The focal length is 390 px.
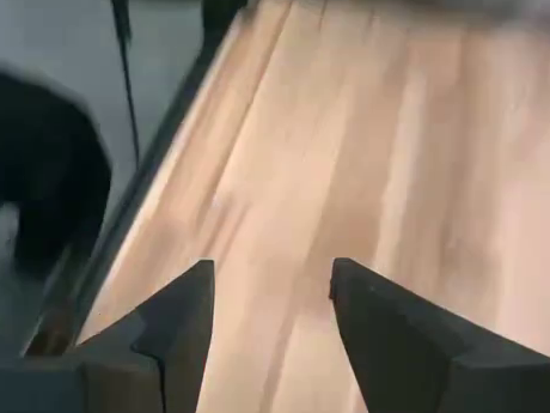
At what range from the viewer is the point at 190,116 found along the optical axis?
1.145 ft

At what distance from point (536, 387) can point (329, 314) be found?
0.774 ft

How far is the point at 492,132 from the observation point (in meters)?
0.351

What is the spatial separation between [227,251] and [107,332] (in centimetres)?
23.1

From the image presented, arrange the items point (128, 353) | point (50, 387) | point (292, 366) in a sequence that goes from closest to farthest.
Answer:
point (50, 387)
point (128, 353)
point (292, 366)

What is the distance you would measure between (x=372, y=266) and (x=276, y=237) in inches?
2.86

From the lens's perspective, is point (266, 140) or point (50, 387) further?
point (266, 140)

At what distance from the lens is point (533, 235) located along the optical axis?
0.309 meters

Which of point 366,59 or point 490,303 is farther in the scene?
point 366,59

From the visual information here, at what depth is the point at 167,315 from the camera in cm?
7.0

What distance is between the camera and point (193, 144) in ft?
1.102

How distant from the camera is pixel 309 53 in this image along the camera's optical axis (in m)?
0.387

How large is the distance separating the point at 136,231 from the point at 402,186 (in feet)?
0.702

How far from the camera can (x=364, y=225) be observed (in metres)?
0.307

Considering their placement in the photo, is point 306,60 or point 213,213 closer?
point 213,213

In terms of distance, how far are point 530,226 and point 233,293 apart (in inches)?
9.00

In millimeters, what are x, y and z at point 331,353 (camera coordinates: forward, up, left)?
(264, -98, -37)

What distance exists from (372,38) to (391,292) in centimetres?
36.9

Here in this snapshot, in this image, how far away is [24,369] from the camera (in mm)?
33

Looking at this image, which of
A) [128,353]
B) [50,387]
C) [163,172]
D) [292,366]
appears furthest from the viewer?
[163,172]

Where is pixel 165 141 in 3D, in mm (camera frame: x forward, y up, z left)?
(337, 57, 96)

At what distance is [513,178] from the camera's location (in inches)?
13.03

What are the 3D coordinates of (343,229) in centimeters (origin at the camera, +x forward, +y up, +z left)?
(30.6, -1.7, -5.2)
